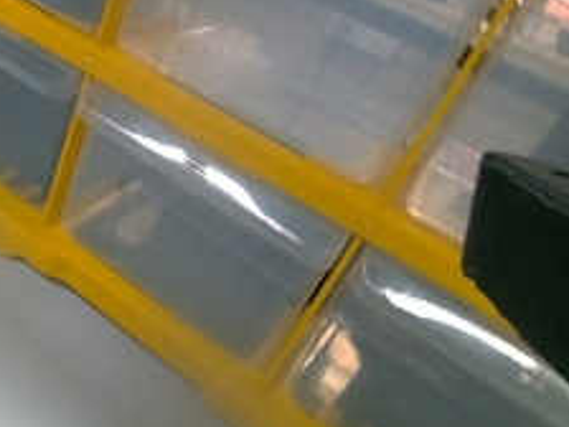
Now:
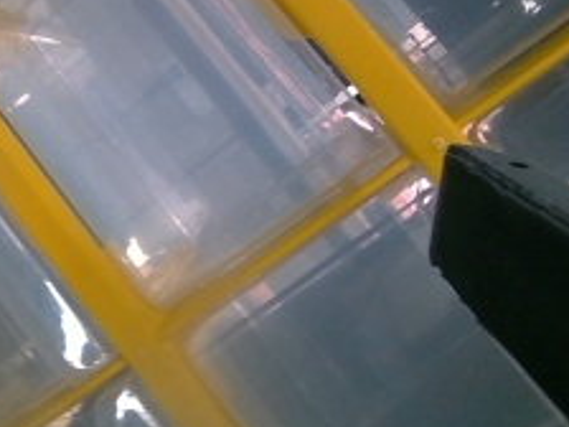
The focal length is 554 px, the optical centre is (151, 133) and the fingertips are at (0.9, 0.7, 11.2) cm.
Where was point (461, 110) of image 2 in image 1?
out of view
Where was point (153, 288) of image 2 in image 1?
[360, 172]
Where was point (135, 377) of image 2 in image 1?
[372, 246]
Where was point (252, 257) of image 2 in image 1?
[433, 117]
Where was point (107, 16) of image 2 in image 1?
out of view
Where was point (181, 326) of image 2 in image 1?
[393, 193]
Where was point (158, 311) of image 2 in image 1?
[370, 188]
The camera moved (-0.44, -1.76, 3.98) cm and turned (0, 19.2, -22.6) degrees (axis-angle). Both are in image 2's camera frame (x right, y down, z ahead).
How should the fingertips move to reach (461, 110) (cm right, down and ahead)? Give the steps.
In image 1: out of view, so can't triangulate
Estimated depth ≈ 13.3 cm
Right of the camera = (x − centre x) × depth ÷ focal length = (461 − 151) × 13.3 ÷ 554 = 7.4 cm
Down from the camera = (y − centre y) × depth ÷ focal length = (110 − 133) × 13.3 ÷ 554 = -0.6 cm
From the fingertips = (right, down, depth) − fingertips = (7.4, -0.6, 13.3) − (0.9, 0.7, 11.2) = (6.5, -1.3, 2.1) cm
Is that point where the fingertips would close? no
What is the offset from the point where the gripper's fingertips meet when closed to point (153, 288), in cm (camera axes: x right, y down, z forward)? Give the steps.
In image 1: (360, 172)
Lens distortion: small
Corrected for the turn = (360, 172) rotated by (0, -19.2, 22.6) degrees = (141, 207)
Parallax in y = 207 − 288 = -81 px
Pixels from centre = 207 − 133 = 74 px
Depth = (focal length × move down − pixels from centre × move ahead) ÷ parallax = (554 × (-1.76) − 74 × 3.98) ÷ (-81) = (-975.04 − 294.52) ÷ (-81) = -1269.56 ÷ (-81) = 15.7 cm
Right of the camera = (x − centre x) × depth ÷ focal length = (153 − 151) × 15.7 ÷ 554 = 0.1 cm
Down from the camera = (y − centre y) × depth ÷ focal length = (288 − 133) × 15.7 ÷ 554 = 4.4 cm
From the fingertips = (right, down, depth) − fingertips = (0.1, 4.4, 15.7) − (0.9, 0.7, 11.2) = (-0.8, 3.7, 4.5) cm
Is that point where the fingertips would close? no
